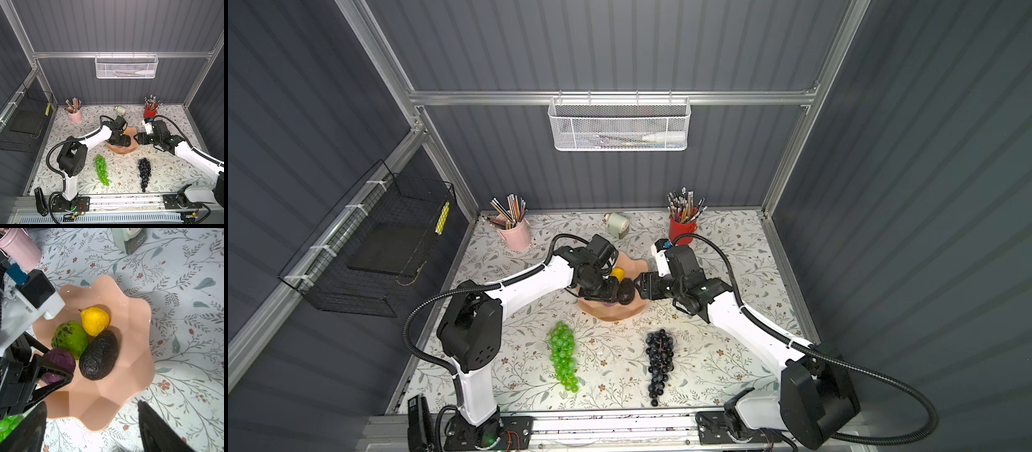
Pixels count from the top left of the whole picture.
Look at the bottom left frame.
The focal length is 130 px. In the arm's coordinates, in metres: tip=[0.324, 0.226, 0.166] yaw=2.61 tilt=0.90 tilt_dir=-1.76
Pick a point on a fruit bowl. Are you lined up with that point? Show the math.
Fruit bowl: pixel (131, 352)
Going straight down, the gripper lands at: (120, 398)
Gap right in the image: about 0.022 m
Gap up in the image: about 0.067 m
Image right, in the arm's axes = (cos(yaw), sin(yaw)) = (cos(2.61), sin(2.61)) = (-0.862, 0.507)
Image up, in the arm's axes = (-sin(yaw), cos(yaw)) = (-0.507, -0.862)
Move = gap right * image right + gap up * image up = 0.022 * (-0.862, 0.507) + 0.067 * (-0.507, -0.862) = (-0.053, -0.047) m
Goal = tip + move = (0.324, 0.226) + (-0.053, -0.047) = (0.271, 0.179) m
Distance to move = sqrt((-0.053)^2 + (-0.047)^2) = 0.071 m
Lined up (within 0.02 m)? 0.071 >= 0.02, so no
